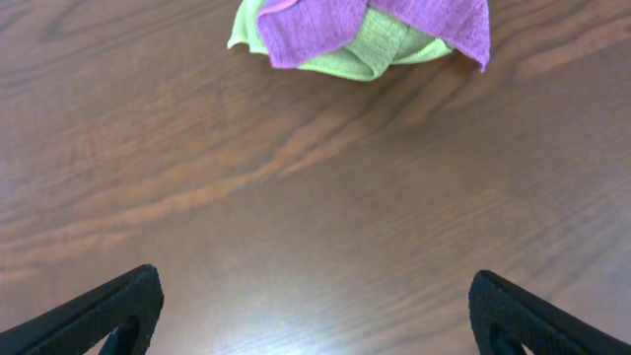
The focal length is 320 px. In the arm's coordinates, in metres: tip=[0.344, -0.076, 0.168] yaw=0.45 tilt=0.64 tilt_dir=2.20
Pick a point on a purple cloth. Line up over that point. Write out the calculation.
Purple cloth: at (308, 28)
Going straight down, the gripper lands at: (341, 259)
Gap right in the image ~ -0.026 m
Gap up in the image ~ 0.203 m
Image right, in the arm's axes = (cos(yaw), sin(yaw)) = (cos(0.45), sin(0.45)) = (0.900, 0.435)
Image up, in the arm's axes = (-sin(yaw), cos(yaw)) = (-0.435, 0.900)
Move = gap right * image right + gap up * image up = -0.026 * (0.900, 0.435) + 0.203 * (-0.435, 0.900) = (-0.112, 0.171) m
Target = tip + move = (0.344, -0.076) + (-0.112, 0.171) = (0.232, 0.095) m
Distance to move = sqrt((-0.112)**2 + 0.171**2) = 0.204 m
Lined up before moving (within 0.02 m)? 0.204 >= 0.02, so no
